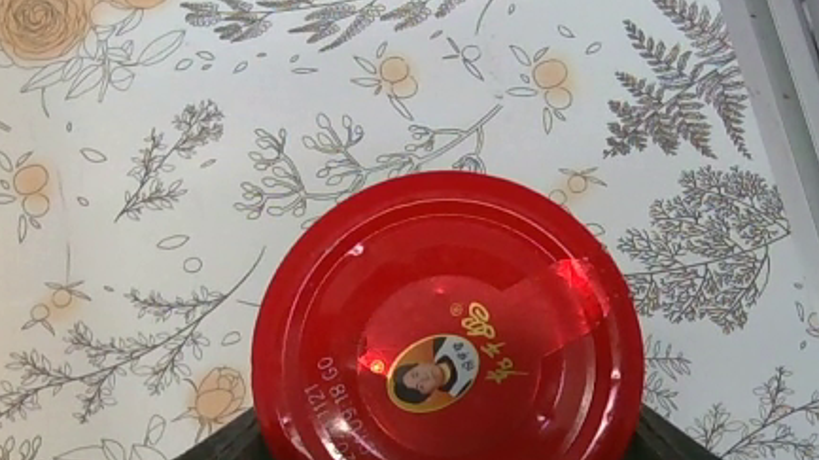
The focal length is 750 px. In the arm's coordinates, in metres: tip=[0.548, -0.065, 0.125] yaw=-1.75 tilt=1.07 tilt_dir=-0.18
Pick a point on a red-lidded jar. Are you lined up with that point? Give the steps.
Red-lidded jar: at (447, 351)
Spot straight below the gripper: (451, 418)
Error right in the picture ≈ -0.001 m
Error up in the picture ≈ 0.009 m
Picture right, in the arm's axes = (cos(yaw), sin(yaw)) = (cos(-1.75), sin(-1.75)) = (-0.178, -0.984)
Picture up, in the arm's axes = (-sin(yaw), cos(yaw)) = (0.984, -0.178)
Move = error right * picture right + error up * picture up = -0.001 * (-0.178, -0.984) + 0.009 * (0.984, -0.178) = (0.009, -0.001) m
Goal = tip + move = (0.548, -0.065) + (0.009, -0.001) = (0.557, -0.066) m
Length of the move = sqrt(0.009^2 + (-0.001)^2) = 0.009 m
Lined up (within 0.02 m)? 0.009 < 0.02, so yes
